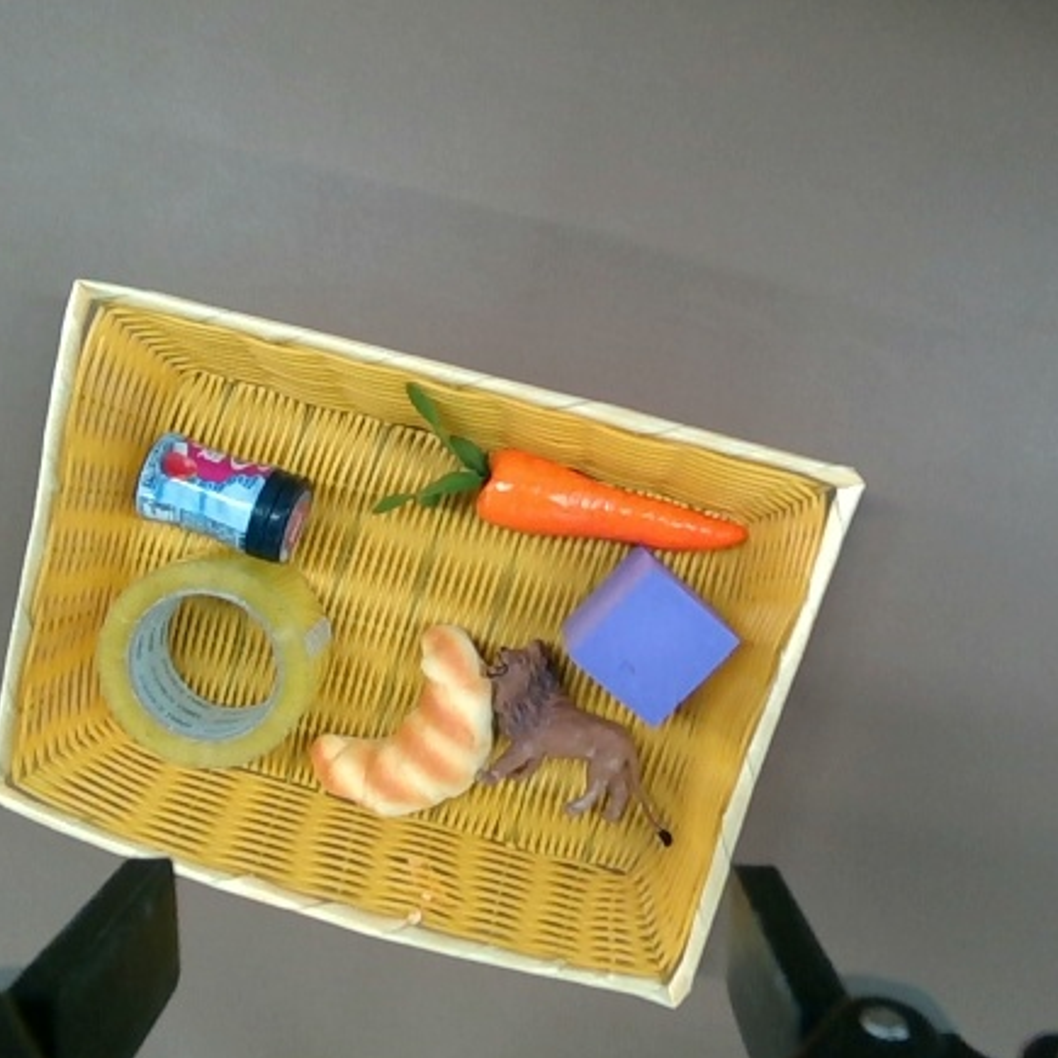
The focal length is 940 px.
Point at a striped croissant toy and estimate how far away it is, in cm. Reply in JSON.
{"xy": [402, 772], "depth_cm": 50.4}
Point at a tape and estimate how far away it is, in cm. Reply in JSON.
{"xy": [195, 733], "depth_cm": 49.5}
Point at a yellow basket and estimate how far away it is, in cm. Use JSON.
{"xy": [499, 879], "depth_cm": 52.1}
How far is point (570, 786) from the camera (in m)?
0.530
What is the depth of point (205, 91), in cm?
49.5
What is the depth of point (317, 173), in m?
0.498
